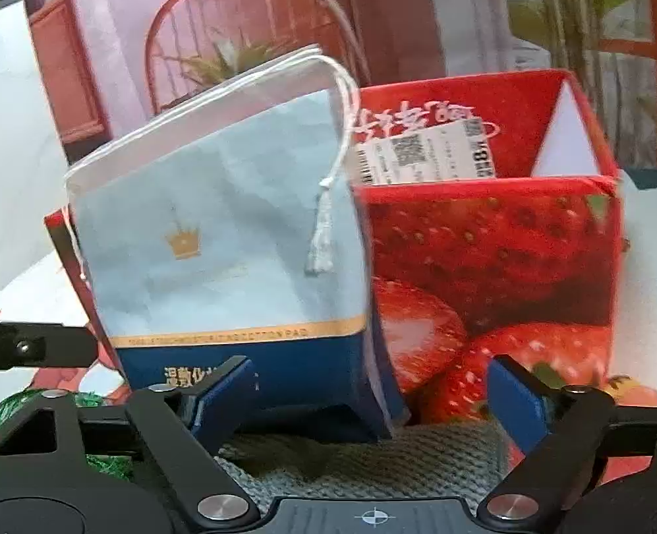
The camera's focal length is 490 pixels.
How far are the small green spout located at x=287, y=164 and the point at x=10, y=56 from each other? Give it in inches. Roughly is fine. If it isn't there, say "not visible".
not visible
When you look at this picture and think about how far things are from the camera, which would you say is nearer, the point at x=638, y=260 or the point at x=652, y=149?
The point at x=638, y=260
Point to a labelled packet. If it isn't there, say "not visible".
x=424, y=149
